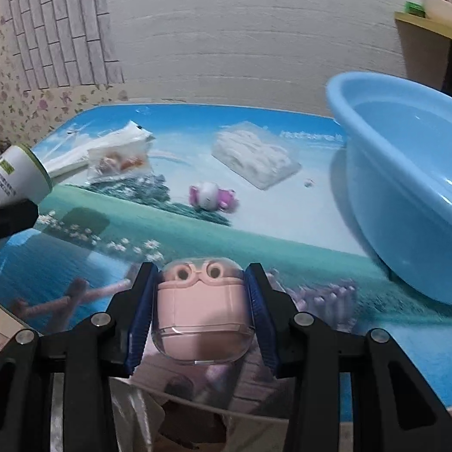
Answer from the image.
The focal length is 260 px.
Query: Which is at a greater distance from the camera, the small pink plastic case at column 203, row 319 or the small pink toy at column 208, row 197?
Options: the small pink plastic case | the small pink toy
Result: the small pink toy
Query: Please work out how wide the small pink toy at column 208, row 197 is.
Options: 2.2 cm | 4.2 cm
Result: 2.2 cm
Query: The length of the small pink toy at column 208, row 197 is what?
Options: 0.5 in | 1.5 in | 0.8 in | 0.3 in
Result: 1.5 in
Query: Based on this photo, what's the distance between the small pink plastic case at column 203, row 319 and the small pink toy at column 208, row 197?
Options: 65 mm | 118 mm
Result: 118 mm
